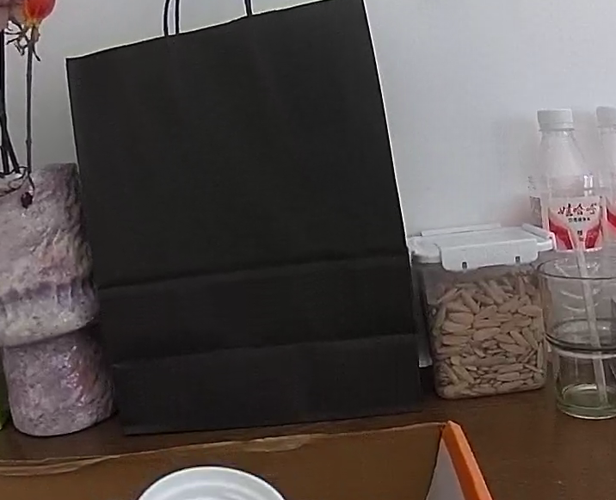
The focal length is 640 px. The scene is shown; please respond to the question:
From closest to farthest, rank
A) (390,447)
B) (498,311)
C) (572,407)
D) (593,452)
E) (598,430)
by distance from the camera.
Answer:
(390,447)
(593,452)
(598,430)
(572,407)
(498,311)

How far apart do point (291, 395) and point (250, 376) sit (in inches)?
1.43

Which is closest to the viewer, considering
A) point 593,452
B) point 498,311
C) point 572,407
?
point 593,452

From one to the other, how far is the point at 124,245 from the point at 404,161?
0.870 ft

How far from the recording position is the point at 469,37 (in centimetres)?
56.9

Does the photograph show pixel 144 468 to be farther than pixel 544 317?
No

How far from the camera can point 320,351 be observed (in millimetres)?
503

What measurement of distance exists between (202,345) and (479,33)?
0.384m

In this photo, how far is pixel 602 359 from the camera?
441mm

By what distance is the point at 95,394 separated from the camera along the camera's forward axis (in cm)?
56.2

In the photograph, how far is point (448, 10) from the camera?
567 millimetres

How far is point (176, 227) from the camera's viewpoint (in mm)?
506

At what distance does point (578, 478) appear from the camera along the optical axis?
1.177ft

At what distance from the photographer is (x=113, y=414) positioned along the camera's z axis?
57.9 cm

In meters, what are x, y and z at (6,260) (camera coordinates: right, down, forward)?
(-0.254, 0.003, 0.503)

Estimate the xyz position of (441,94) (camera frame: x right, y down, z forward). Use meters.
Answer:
(0.127, -0.147, 0.580)

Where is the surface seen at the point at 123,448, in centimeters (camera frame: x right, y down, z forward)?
(-15.3, 16.5, 50.0)

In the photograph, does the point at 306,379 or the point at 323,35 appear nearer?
the point at 323,35

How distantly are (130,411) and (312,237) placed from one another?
0.215 m

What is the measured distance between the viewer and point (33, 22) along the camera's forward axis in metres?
0.382

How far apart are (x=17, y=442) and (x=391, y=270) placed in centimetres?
37.3

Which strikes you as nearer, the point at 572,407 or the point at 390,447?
the point at 390,447

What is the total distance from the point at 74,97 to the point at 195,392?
10.64 inches
